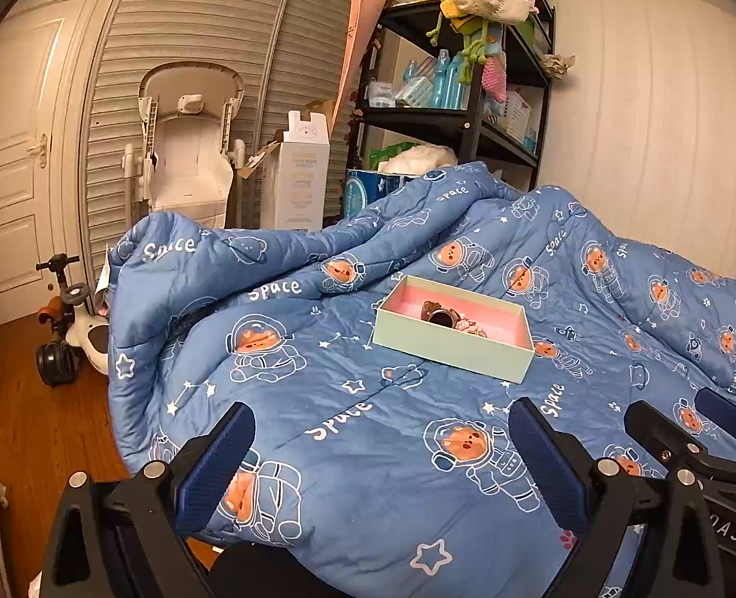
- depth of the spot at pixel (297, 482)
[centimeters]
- 19.7 centimeters.
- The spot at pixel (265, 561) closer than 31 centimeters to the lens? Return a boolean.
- True
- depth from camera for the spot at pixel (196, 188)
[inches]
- 44.3 inches.
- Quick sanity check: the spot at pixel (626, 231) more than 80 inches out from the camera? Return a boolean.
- False
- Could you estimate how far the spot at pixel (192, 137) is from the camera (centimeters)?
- 110.9 centimeters.
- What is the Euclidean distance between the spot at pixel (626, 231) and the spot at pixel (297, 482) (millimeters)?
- 1580 millimeters.
